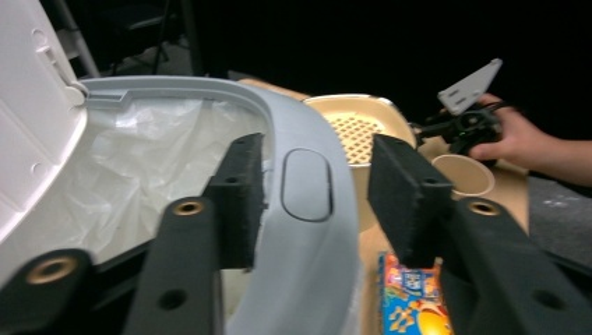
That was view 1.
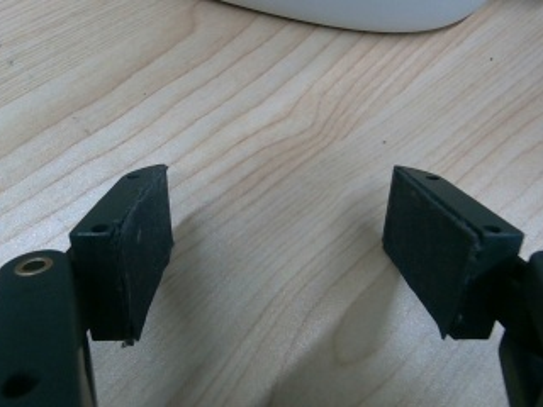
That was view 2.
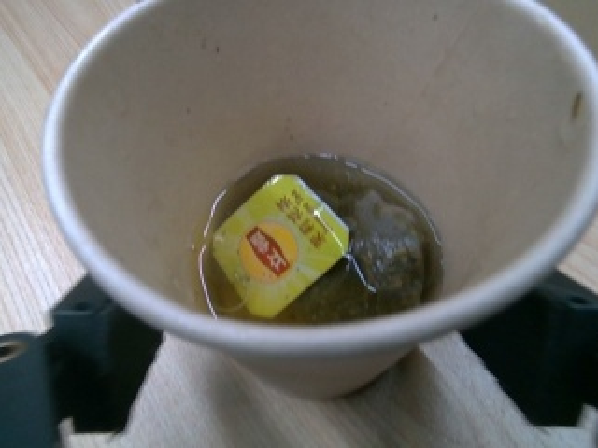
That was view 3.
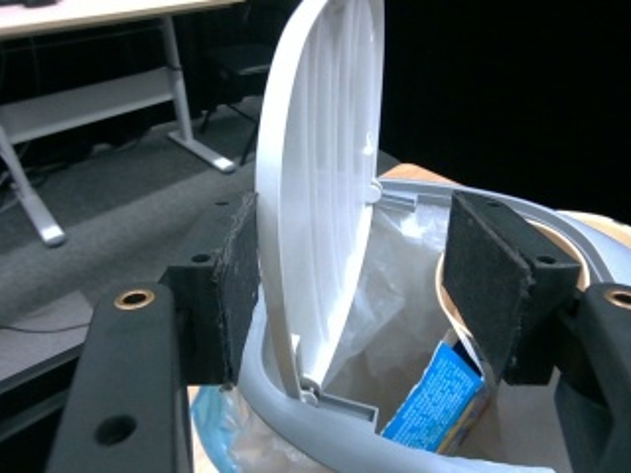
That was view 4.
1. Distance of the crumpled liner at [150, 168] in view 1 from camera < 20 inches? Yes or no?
Yes.
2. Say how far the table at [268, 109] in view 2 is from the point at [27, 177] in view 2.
3.1 inches.
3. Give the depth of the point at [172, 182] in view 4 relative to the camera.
75.9 inches.
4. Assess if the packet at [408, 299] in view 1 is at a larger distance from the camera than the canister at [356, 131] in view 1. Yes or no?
No.
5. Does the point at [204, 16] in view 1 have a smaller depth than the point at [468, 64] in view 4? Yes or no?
No.
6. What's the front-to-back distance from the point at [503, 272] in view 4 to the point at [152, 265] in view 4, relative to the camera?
55.2 inches.
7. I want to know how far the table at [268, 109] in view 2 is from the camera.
4.9 inches.
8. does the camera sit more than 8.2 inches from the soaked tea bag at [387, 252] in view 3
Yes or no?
No.
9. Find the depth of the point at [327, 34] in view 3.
3.0 inches.
